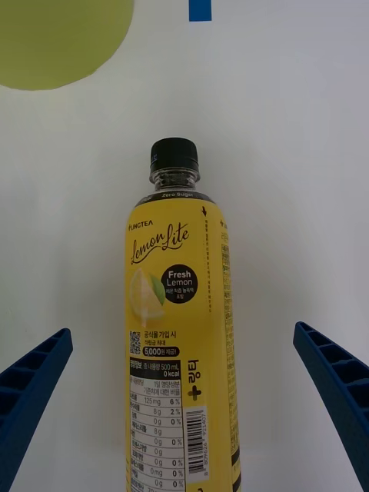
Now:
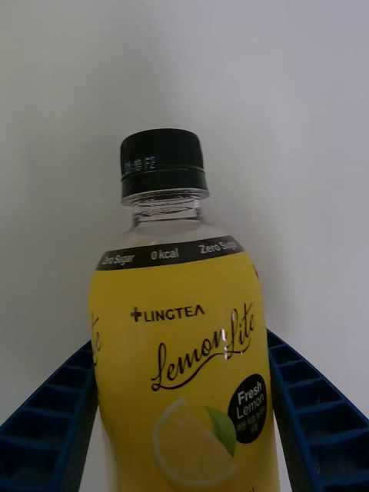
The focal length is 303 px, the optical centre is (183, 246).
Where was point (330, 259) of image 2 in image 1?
[319, 239]
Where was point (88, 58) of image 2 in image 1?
[170, 105]
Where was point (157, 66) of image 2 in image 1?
[210, 111]
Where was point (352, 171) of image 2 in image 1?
[338, 181]
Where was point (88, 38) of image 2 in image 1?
[171, 94]
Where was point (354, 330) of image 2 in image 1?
[336, 292]
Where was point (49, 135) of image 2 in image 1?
[142, 146]
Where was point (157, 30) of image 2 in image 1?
[212, 91]
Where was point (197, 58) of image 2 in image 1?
[236, 107]
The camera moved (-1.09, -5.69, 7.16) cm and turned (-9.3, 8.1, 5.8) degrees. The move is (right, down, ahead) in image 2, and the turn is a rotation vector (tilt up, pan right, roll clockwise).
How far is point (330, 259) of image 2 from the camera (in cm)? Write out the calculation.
In image 1: (319, 239)
Lens distortion: small
With the camera's turn undone = (319, 239) rotated by (9.3, -8.1, -5.8) degrees = (269, 180)
Shift in y = 180 - 259 = -79 px
Pixels from centre = 180 - 246 = -66 px
Depth = (focal length · move down - pixels from centre · move ahead) / shift = (303 · (-5.69) - (-66) · 7.16) / (-79) = (-1724.07 - (-472.56)) / (-79) = -1251.51 / (-79) = 15.8 cm
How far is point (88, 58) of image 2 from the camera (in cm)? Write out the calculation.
In image 1: (170, 105)
Lens distortion: small
With the camera's turn undone = (170, 105) rotated by (9.3, -8.1, -5.8) degrees = (104, 41)
Shift in y = 41 - 58 = -17 px
Pixels from centre = 41 - 246 = -205 px
Depth = (focal length · move down - pixels from centre · move ahead) / shift = (303 · (-5.69) - (-205) · 7.16) / (-17) = (-1724.07 - (-1467.8)) / (-17) = -256.27 / (-17) = 15.1 cm
